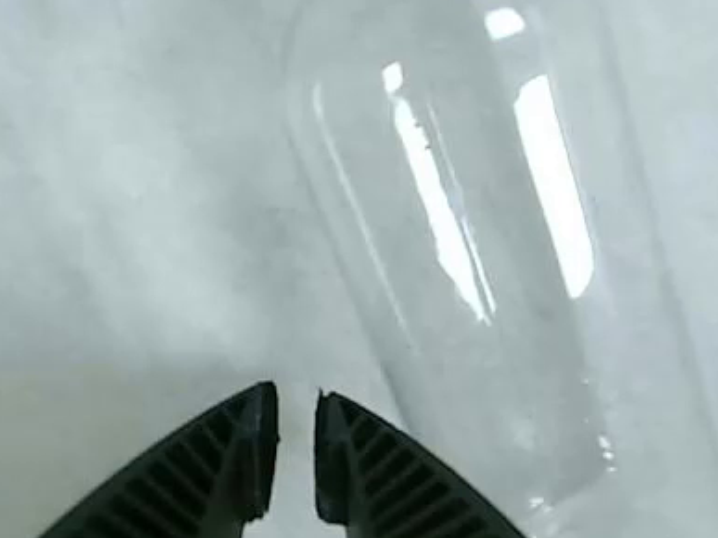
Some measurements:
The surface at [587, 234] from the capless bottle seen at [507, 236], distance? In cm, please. 1.5 cm.
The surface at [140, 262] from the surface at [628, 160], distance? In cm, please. 8.5 cm.
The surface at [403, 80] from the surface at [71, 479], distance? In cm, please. 8.6 cm.
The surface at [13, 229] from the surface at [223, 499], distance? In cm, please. 5.5 cm.
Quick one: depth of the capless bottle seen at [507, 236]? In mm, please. 146 mm.
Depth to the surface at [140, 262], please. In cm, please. 13.5 cm.
